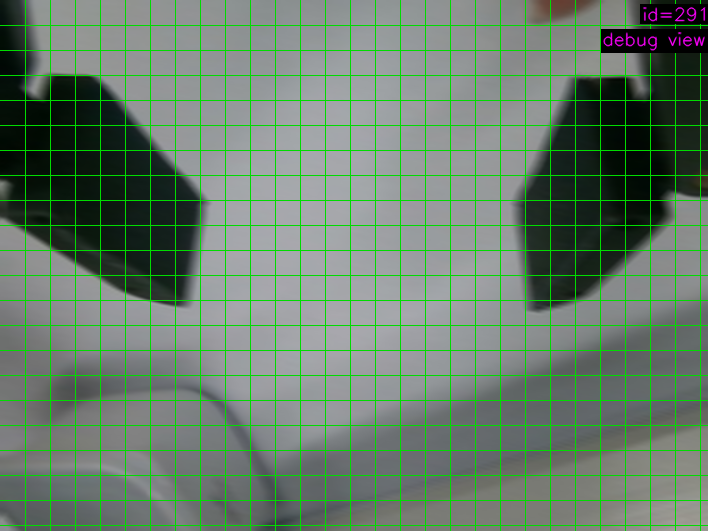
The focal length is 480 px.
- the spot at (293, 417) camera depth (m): 0.271
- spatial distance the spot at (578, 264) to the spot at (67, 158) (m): 0.086
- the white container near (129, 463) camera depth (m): 0.246
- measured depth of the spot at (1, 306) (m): 0.309
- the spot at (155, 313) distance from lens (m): 0.268
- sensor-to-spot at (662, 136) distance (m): 0.061
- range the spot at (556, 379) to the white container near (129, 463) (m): 0.209
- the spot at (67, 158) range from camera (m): 0.079
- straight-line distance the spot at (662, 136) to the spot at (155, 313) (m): 0.258
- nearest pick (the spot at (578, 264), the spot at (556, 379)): spot at (578, 264)
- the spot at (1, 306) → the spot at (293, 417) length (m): 0.194
